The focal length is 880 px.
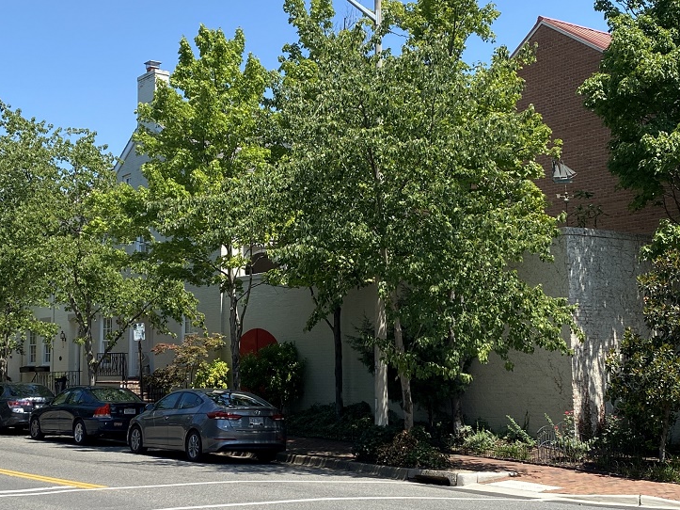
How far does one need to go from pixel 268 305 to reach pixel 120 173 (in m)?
12.4

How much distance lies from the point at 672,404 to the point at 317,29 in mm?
10420

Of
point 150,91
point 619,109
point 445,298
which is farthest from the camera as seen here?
point 150,91

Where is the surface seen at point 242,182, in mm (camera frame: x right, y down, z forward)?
(-1949, -1453, 17445)

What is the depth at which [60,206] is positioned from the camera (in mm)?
28660

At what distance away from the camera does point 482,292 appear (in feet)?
49.5

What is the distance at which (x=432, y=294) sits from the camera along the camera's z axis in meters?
15.0

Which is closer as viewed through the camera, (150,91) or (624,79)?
(624,79)

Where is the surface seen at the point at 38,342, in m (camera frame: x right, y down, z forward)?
(-14.30, 4.12, 41.49)

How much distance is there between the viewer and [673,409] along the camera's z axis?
1493 centimetres

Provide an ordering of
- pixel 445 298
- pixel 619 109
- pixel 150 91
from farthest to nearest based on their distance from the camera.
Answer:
pixel 150 91 > pixel 619 109 > pixel 445 298

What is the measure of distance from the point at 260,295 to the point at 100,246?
5.05 metres

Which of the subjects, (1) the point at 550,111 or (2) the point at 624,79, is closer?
(2) the point at 624,79

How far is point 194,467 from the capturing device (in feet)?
53.2

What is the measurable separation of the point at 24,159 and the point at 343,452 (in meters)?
17.9

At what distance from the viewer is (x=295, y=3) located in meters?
20.9

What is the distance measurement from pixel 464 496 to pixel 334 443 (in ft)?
23.8

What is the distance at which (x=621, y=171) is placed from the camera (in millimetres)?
18244

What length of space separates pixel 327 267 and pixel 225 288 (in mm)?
5189

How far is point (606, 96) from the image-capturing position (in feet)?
59.0

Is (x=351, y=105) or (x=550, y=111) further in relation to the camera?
(x=550, y=111)

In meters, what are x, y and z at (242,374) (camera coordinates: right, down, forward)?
(-2.75, 3.35, 24.64)

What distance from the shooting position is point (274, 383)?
24.0 meters
